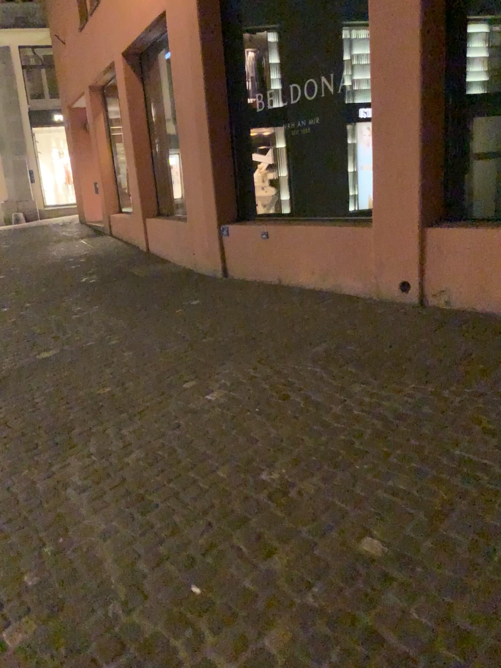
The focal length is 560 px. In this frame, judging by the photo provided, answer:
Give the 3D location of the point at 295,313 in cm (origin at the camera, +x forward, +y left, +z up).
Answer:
(479, -39, 12)

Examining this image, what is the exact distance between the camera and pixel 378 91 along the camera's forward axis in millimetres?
4566

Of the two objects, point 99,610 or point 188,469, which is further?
point 188,469

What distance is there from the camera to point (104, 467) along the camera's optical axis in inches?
106

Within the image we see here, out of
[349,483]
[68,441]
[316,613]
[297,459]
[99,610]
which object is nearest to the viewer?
[316,613]

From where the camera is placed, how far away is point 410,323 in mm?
4145

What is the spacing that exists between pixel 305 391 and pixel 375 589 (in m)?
1.56

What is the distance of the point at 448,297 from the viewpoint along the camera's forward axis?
449 centimetres

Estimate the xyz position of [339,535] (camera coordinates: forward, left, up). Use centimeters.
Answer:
(199, -32, -74)

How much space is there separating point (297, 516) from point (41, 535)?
3.39 feet

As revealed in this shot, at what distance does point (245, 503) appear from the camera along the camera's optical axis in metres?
2.25

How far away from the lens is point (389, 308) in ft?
15.1

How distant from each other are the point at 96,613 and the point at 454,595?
3.67ft

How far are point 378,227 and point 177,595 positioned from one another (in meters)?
3.80

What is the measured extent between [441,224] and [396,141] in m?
0.78

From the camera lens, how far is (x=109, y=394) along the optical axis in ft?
11.9

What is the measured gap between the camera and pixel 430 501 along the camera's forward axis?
2.10 m

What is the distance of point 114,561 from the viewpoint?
203 centimetres

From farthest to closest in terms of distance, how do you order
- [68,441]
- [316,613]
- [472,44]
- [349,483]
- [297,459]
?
1. [472,44]
2. [68,441]
3. [297,459]
4. [349,483]
5. [316,613]

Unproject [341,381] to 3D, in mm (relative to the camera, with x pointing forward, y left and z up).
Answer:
(3293, -547, -321)

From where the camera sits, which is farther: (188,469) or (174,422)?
(174,422)

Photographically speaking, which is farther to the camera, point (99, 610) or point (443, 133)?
point (443, 133)

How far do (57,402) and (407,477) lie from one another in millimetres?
2317
